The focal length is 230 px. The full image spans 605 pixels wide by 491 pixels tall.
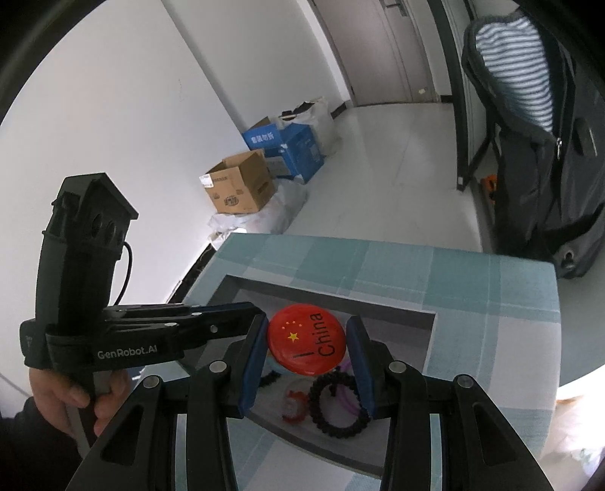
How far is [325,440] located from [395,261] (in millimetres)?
176

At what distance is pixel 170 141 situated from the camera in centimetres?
80.2

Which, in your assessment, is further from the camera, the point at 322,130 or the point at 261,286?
the point at 322,130

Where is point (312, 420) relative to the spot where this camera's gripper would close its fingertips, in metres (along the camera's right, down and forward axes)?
(0.001, 0.081, 0.015)

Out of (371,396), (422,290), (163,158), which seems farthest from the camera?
(163,158)

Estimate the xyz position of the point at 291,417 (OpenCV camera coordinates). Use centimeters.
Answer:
(-1.4, 12.1, 15.2)

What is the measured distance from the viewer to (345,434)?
130 mm

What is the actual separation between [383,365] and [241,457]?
173 millimetres

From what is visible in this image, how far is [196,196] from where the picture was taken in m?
0.979

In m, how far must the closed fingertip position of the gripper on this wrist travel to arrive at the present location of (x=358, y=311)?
0.041

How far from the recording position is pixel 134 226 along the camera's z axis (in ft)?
2.533

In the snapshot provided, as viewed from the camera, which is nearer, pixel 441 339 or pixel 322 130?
pixel 441 339

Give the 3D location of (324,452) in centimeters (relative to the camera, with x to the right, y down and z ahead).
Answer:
(0.9, 11.1, 10.3)

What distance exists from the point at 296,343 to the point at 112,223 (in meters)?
0.155

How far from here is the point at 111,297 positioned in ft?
2.356

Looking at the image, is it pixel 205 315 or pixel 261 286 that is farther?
pixel 261 286

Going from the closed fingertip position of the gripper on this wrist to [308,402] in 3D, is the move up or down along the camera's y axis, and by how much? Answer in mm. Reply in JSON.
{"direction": "down", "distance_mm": 69}

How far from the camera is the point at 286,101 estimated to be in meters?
1.330

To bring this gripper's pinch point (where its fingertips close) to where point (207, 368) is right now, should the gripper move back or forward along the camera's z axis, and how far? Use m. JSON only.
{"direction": "back", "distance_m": 0.056}

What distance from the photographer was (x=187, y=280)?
0.995 m

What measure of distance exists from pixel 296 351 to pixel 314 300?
64 millimetres

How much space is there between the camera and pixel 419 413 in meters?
0.051

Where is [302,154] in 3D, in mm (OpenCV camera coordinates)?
(-32, -571, 1144)

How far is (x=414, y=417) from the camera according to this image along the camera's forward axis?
5.0 cm

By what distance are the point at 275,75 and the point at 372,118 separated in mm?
843

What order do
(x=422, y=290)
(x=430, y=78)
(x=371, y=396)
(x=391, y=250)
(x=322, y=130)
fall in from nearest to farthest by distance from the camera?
(x=371, y=396) < (x=422, y=290) < (x=391, y=250) < (x=322, y=130) < (x=430, y=78)

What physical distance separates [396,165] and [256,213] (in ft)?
2.391
